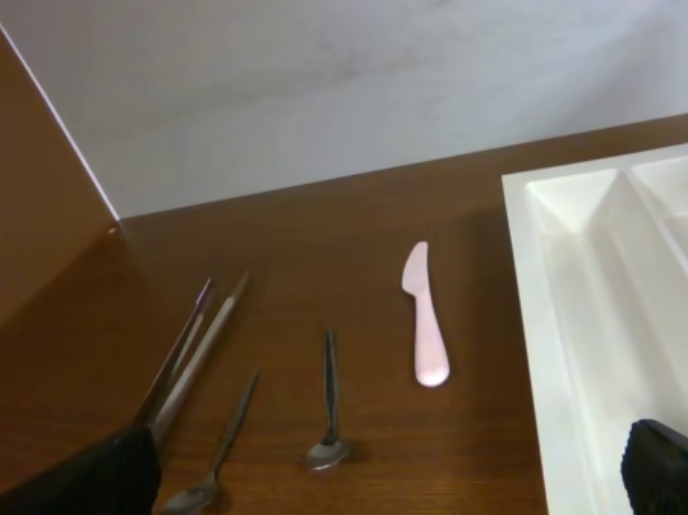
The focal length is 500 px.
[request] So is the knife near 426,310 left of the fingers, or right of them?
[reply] Right.
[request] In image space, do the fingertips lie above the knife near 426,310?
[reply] No.
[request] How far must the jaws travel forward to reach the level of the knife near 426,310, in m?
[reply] 0.244 m.
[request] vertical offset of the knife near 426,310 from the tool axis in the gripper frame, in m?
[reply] 0.111 m down.
